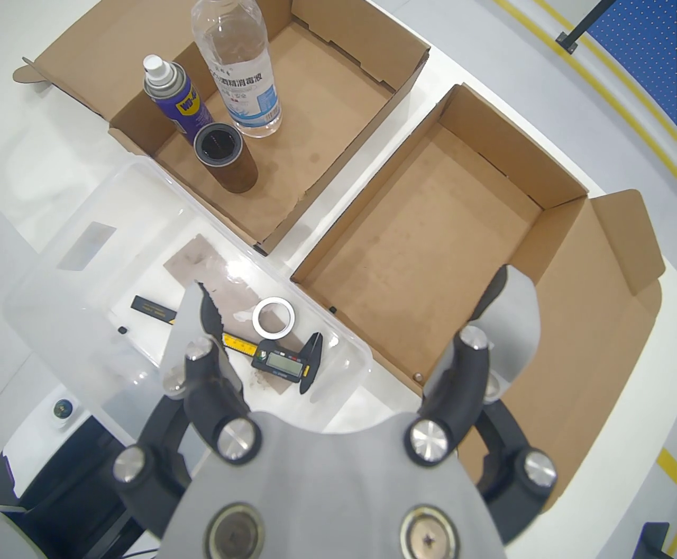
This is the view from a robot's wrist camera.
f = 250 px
For this image, is the camera closer to the point at (257, 295) or not, when compared with the point at (533, 329)? -> no
Is the point at (220, 362) at a shallower depth than the point at (368, 359)? -> yes
From the point at (332, 264), how far is the point at (257, 295)? (Unit: centimetres) No need to be exact. Answer in a sentence. -> From the point at (332, 264) to the point at (257, 295) it is 10 cm.
Looking at this photo, what's the depth of the point at (332, 264)? (Unit: centimetres) No need to be exact. Answer in a sentence. -> The point at (332, 264) appears at a camera distance of 32 cm.
Give the depth of the point at (184, 88) relative to the camera. (Unit: centimetres) No need to be exact. Answer in a sentence. -> The camera is separated from the point at (184, 88) by 24 cm.
Using depth, how far is the point at (184, 88) from the point at (473, 43)? (Unit: centimetres) No need to be exact. Answer in a sentence. -> distance from the point at (184, 88) to the point at (473, 43) is roughly 188 cm
